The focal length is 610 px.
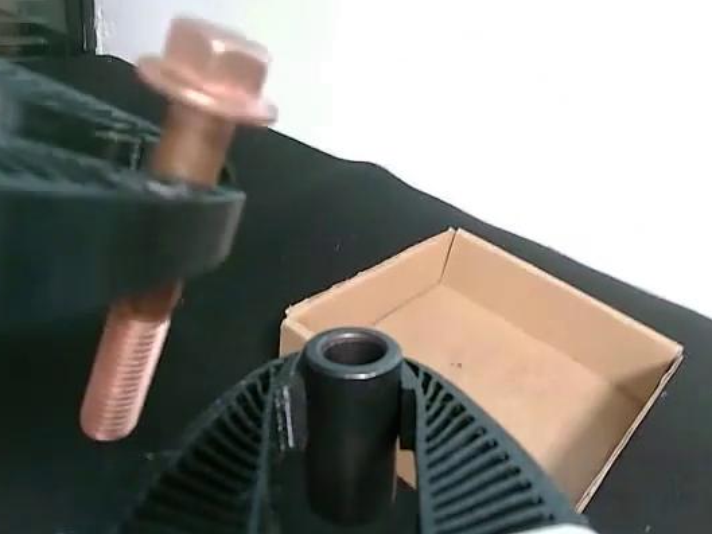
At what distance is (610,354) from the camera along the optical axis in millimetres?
359

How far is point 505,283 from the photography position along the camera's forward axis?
38.9cm

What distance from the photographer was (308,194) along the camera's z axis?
0.537 meters

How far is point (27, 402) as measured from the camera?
0.296 m

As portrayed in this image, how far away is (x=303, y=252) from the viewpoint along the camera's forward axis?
452 mm

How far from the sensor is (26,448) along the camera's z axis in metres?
0.274

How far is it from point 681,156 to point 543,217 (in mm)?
107

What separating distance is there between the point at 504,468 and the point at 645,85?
390 millimetres

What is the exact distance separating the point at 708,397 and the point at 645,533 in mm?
134

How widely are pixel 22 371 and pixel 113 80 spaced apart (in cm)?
43.6

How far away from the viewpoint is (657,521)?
0.956 ft

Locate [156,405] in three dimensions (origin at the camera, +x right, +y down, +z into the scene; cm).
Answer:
(-9.8, 6.8, 30.5)

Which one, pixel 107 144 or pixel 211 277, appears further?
pixel 211 277

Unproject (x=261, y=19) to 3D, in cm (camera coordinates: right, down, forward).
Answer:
(-8.5, -22.5, 55.9)

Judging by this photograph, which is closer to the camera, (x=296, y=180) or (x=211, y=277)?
(x=211, y=277)

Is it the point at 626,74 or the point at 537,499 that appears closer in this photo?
the point at 537,499

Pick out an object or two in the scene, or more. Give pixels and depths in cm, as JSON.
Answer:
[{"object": "black cylindrical sleeve", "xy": [350, 413], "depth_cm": 12.0}]

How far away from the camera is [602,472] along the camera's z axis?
0.271m
